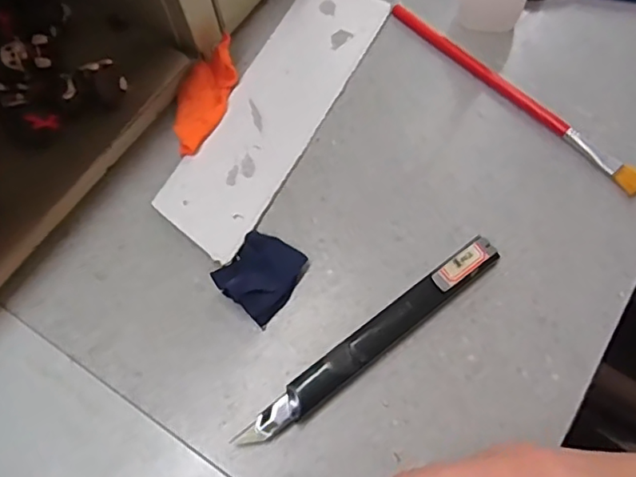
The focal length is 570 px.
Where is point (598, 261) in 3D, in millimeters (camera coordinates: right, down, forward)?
(136, 11, 279)

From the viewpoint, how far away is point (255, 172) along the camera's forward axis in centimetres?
30.2

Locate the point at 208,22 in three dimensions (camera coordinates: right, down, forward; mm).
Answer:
(-61, -119, 317)

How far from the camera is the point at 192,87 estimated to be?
31.9 cm

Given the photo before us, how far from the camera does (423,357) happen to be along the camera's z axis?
263 millimetres

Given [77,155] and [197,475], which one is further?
[77,155]

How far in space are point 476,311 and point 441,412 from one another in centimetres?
5.0

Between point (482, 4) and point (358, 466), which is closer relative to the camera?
point (358, 466)

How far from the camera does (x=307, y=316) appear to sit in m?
0.272

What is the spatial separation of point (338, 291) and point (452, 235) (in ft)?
0.209

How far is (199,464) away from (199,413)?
0.070ft

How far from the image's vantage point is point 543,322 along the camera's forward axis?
0.267m

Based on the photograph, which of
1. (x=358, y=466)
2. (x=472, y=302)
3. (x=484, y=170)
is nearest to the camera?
(x=358, y=466)

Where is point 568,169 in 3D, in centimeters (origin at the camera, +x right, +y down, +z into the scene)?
(13.1, -3.6, 29.8)

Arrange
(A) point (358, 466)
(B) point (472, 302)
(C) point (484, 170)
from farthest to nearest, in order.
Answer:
(C) point (484, 170) > (B) point (472, 302) > (A) point (358, 466)

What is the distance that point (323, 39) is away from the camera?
33.6 centimetres

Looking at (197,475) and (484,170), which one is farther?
(484,170)

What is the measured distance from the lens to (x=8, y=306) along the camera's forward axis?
0.281 m

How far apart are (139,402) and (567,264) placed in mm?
212

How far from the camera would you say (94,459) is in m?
0.250

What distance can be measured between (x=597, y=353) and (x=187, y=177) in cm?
21.7

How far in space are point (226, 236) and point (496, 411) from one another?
0.150 meters

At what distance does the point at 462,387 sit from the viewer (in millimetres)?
256
